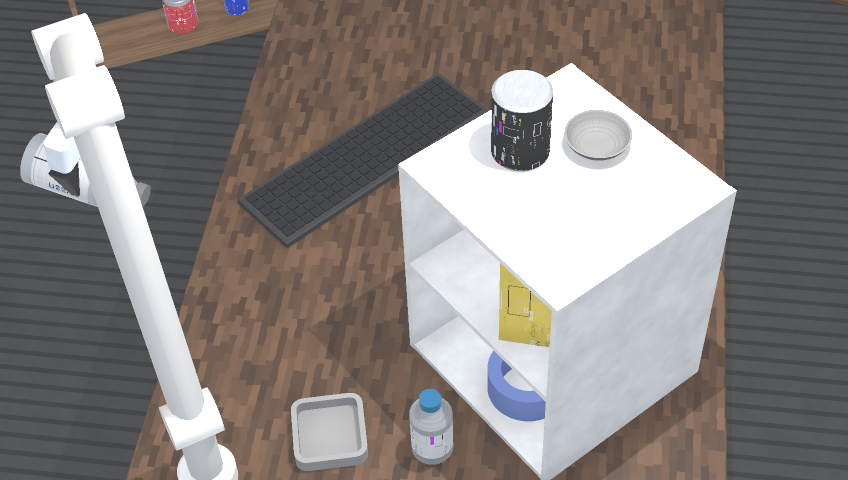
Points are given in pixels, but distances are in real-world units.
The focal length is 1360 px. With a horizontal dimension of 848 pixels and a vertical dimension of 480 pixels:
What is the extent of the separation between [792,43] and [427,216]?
5.932 feet

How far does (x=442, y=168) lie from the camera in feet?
5.578

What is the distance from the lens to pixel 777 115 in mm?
3153

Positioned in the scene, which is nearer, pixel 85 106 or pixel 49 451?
pixel 85 106

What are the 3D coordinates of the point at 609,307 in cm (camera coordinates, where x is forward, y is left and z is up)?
(163.2, -22.3, -8.1)

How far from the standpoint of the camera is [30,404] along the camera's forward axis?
269.6 cm

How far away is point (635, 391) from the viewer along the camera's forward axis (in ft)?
6.066

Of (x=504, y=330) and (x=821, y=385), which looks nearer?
(x=504, y=330)

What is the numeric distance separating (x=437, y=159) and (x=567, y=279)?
0.813 feet

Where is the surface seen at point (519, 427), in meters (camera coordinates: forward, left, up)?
(1.893, -0.133, -0.261)

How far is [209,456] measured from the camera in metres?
1.785

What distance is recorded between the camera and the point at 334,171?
2210 millimetres

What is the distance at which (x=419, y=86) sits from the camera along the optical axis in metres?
2.338

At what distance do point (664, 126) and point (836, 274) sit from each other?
2.551 ft

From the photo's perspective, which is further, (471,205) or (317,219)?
(317,219)

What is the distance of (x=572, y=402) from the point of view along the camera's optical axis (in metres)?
1.735

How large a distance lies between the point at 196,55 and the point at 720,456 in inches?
75.90
